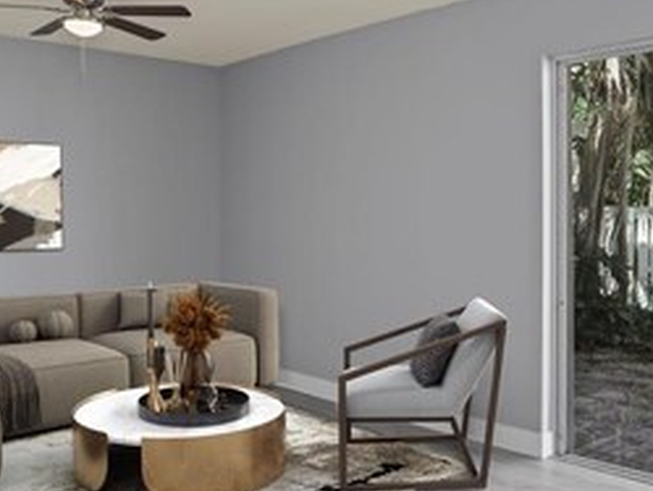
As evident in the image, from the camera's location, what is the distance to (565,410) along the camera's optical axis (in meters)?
4.41

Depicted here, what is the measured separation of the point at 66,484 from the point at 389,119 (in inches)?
112

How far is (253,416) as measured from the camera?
13.4ft

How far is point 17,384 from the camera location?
5054mm

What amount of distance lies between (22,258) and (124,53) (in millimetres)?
1769

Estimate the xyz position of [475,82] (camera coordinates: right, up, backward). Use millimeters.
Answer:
(910, 976, -4749)

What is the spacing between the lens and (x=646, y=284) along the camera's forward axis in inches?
159

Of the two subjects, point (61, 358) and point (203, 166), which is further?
point (203, 166)

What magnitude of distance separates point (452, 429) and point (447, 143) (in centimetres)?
173

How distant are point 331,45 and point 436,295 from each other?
6.74 feet

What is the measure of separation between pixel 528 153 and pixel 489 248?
2.02 feet

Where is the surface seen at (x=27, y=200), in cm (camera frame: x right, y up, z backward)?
(-213, 34, -636)

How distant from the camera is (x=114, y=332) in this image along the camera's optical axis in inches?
246

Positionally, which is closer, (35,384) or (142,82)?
(35,384)

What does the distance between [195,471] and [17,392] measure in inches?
67.4

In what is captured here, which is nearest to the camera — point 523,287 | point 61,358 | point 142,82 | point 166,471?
point 166,471

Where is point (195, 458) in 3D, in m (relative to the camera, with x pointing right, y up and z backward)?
(-0.56, -0.95, -3.81)

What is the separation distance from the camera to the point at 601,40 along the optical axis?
404 cm

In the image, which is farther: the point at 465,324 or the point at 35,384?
the point at 35,384

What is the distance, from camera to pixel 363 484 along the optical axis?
399cm

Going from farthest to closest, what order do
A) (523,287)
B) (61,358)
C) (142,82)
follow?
(142,82), (61,358), (523,287)

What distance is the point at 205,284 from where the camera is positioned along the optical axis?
664 cm

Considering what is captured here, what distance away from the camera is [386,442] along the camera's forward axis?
4.53 meters
